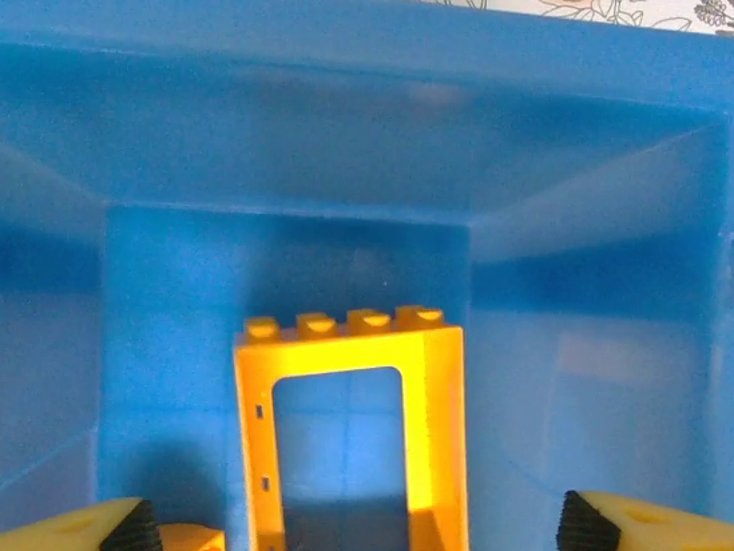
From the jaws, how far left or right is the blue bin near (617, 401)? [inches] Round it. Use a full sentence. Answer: In the left-right direction, the blue bin near (617, 401) is displaced from the claw by 2 in right.
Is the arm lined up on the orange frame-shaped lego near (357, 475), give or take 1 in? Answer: No
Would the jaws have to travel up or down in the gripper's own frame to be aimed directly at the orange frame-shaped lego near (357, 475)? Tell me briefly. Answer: Move down.
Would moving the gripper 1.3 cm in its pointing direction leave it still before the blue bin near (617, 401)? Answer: Yes
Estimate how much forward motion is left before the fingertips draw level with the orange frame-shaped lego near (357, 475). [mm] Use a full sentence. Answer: The fingertips would come level with the orange frame-shaped lego near (357, 475) after a forward move of 75 mm.
